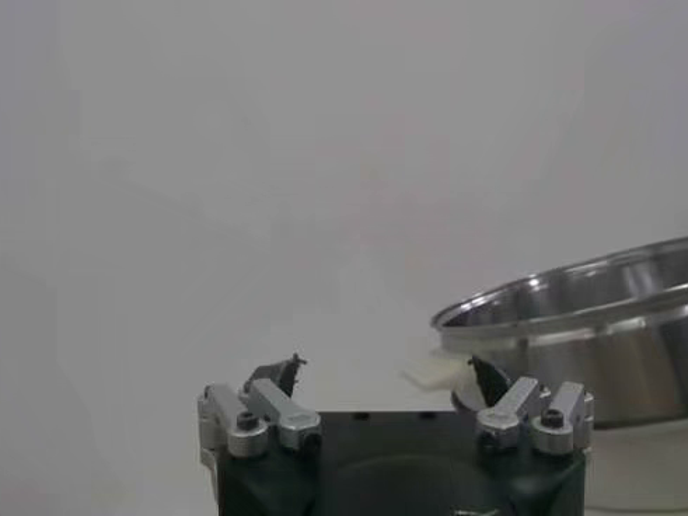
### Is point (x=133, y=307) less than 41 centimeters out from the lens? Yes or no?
no

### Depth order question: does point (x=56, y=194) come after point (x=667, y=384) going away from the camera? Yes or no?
yes

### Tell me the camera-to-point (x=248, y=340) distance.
63.7 centimeters

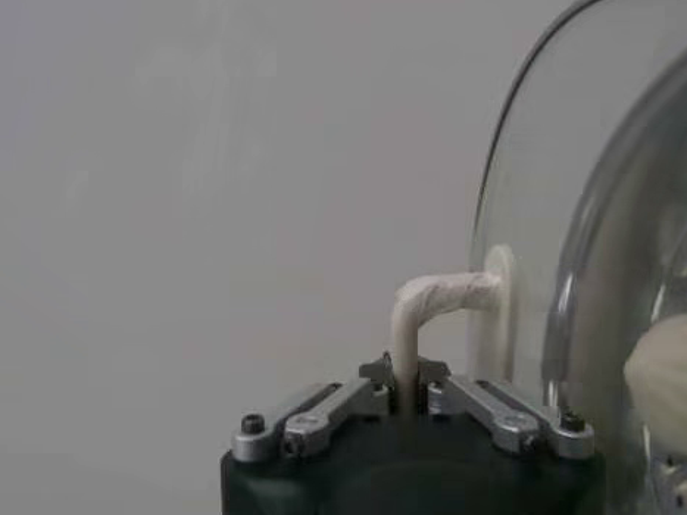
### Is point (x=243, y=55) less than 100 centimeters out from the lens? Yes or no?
yes

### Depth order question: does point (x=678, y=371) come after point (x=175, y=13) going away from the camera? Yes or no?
no

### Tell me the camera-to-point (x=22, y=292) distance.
46.9 centimeters

